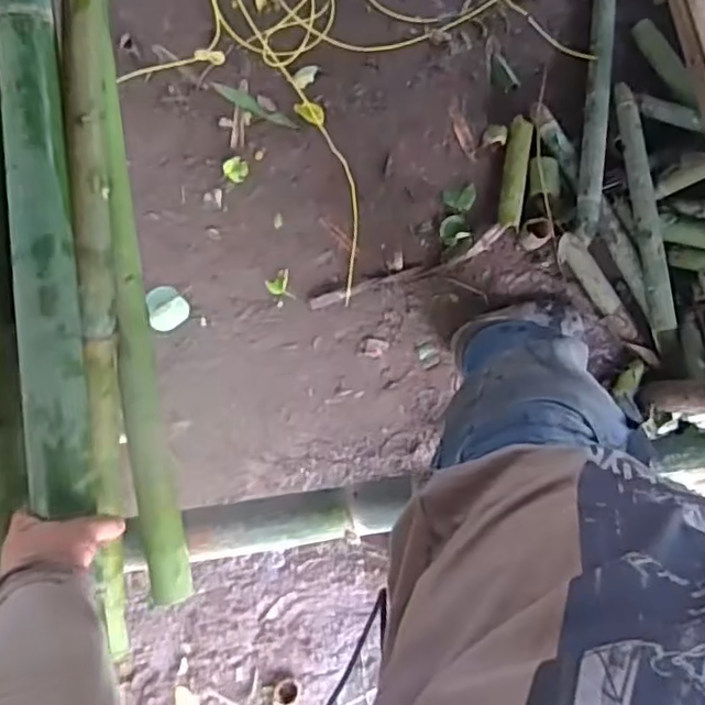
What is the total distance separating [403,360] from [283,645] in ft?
1.901

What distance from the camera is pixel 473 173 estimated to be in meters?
1.343

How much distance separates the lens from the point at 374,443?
1.366 meters

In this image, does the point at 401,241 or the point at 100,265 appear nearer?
the point at 100,265

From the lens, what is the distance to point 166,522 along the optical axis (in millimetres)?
802

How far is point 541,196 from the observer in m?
1.295

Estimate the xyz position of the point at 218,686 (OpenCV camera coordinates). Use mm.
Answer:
(-238, 599, 1326)

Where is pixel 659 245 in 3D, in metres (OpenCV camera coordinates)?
(0.611, -0.215, 1.259)

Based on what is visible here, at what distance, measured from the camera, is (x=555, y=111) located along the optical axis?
4.315 feet

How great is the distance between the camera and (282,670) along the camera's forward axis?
4.387ft

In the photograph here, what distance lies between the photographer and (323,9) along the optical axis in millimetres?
1353

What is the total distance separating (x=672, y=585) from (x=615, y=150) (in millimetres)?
1137

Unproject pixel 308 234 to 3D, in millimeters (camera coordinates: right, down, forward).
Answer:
(-87, -249, 1363)

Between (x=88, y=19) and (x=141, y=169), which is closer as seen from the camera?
(x=88, y=19)

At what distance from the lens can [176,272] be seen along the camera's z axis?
1.361 meters

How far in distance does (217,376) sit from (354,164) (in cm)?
50.8

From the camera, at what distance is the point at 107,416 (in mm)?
776

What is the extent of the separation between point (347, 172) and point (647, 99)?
25.20 inches

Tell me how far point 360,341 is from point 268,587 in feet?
1.638

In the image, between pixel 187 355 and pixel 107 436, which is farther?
pixel 187 355

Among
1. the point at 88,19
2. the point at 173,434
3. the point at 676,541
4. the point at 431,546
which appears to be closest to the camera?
the point at 676,541

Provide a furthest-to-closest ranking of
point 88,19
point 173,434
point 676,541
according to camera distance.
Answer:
1. point 173,434
2. point 88,19
3. point 676,541

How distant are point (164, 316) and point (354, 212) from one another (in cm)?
42.9
